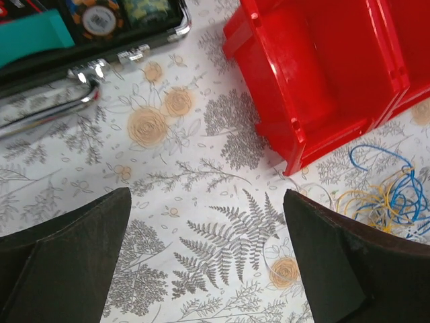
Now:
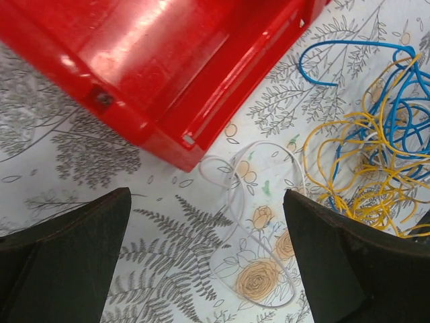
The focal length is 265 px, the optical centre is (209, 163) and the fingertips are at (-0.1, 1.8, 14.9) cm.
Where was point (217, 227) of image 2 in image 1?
[277, 222]
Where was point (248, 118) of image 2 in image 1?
[316, 169]
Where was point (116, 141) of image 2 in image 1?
[252, 150]
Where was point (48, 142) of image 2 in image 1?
[225, 136]
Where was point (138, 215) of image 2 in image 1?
[243, 193]
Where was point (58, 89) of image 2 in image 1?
[241, 115]
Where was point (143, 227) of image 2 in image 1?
[242, 201]
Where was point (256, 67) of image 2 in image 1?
[335, 142]
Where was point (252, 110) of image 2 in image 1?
[319, 165]
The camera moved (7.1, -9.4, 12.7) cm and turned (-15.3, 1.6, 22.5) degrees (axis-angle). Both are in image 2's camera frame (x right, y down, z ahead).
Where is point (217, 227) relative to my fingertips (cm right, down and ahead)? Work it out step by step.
Match in image 1: (277, 222)
Lens distortion: small
With the camera's turn undone = (277, 222) rotated by (15.3, -1.6, -22.5) degrees = (272, 123)
Shift in y = 123 − 227 = -104 px
Pixels from centre = 123 − 163 = -40 px
Depth = (focal length × move down − pixels from centre × move ahead) ÷ shift = (265 × (-9.4) − (-40) × 12.7) ÷ (-104) = (-2491 − (-508)) ÷ (-104) = -1983 ÷ (-104) = 19.1 cm
Right of the camera = (x − centre x) × depth ÷ focal length = (217 − 209) × 19.1 ÷ 265 = 0.6 cm
Down from the camera = (y − centre y) × depth ÷ focal length = (227 − 163) × 19.1 ÷ 265 = 4.6 cm
From the fingertips = (right, down, depth) − fingertips = (0.6, 4.6, 19.1) − (-0.1, 1.8, 14.9) = (0.7, 2.8, 4.2) cm
Is that point where the fingertips would close? no
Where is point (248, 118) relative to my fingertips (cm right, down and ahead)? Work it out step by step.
Match in image 1: (316, 169)
Lens distortion: small
With the camera's turn undone = (316, 169) rotated by (15.3, -1.6, -22.5) degrees = (293, 57)
Shift in y = 57 − 118 = -61 px
Pixels from centre = 57 − 163 = -106 px
Depth = (focal length × move down − pixels from centre × move ahead) ÷ shift = (265 × (-9.4) − (-106) × 12.7) ÷ (-61) = (-2491 − (-1346.2)) ÷ (-61) = -1144.8 ÷ (-61) = 18.8 cm
Right of the camera = (x − centre x) × depth ÷ focal length = (248 − 209) × 18.8 ÷ 265 = 2.8 cm
Down from the camera = (y − centre y) × depth ÷ focal length = (118 − 163) × 18.8 ÷ 265 = -3.2 cm
From the fingertips = (right, down, depth) − fingertips = (2.8, -3.2, 18.8) − (-0.1, 1.8, 14.9) = (2.9, -5.0, 3.9) cm
Is that point where the fingertips would close? no
